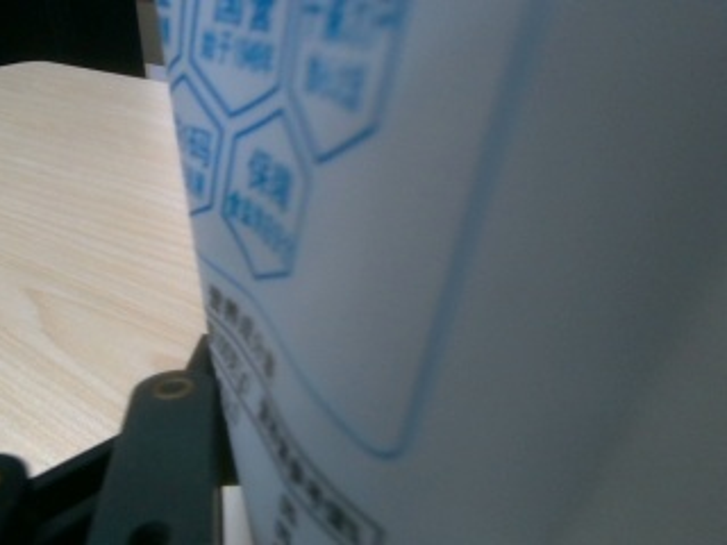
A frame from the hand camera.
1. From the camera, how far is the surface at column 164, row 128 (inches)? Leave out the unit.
16.9
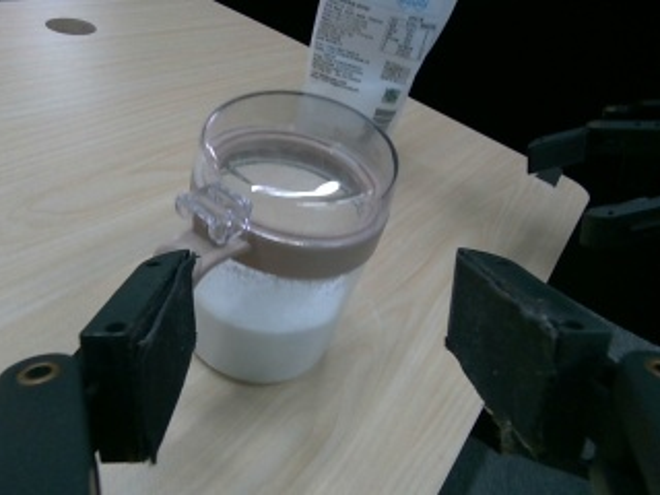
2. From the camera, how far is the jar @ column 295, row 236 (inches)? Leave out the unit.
6.1
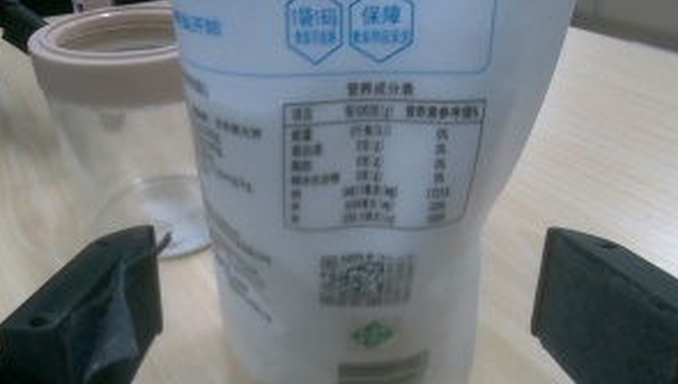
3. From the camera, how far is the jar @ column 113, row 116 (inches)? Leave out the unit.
7.2
